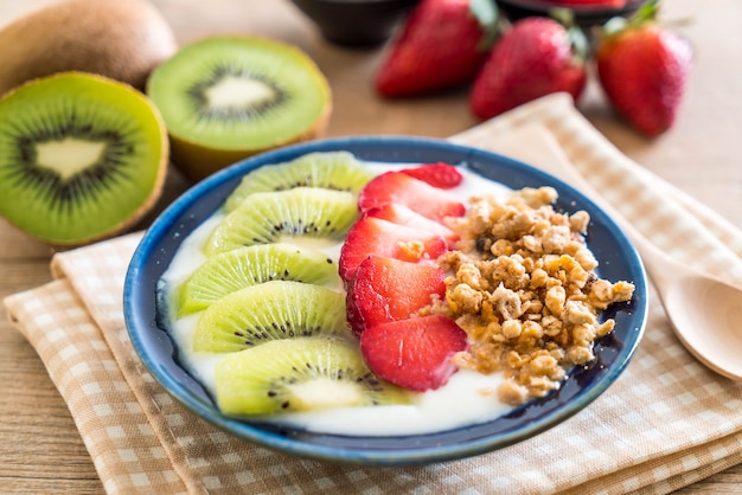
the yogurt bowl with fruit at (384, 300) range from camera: 350 mm
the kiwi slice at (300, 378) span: 49 mm
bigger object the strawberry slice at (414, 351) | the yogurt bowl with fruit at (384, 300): the yogurt bowl with fruit
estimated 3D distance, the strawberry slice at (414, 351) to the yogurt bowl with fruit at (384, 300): 19 mm
